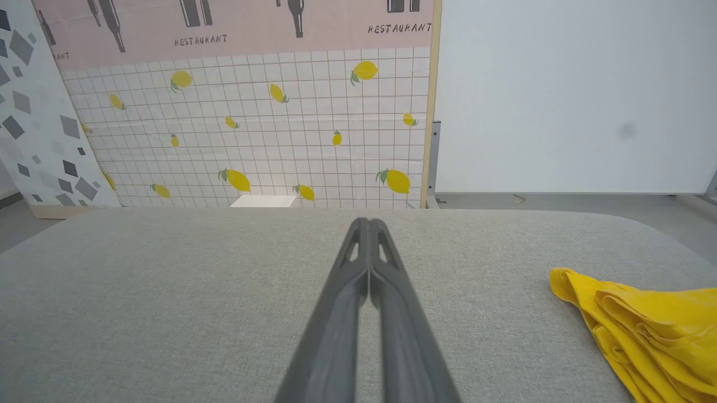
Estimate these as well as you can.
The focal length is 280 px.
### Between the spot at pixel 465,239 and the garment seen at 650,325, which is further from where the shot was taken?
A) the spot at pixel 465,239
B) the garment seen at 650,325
A

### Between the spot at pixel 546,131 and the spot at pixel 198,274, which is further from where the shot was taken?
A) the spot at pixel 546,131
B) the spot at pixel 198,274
A

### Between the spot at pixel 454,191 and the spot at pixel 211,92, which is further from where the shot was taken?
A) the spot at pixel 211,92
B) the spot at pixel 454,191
B

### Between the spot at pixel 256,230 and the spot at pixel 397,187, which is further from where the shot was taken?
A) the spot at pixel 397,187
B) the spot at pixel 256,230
A

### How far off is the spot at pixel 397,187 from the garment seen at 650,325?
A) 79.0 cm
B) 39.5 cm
A

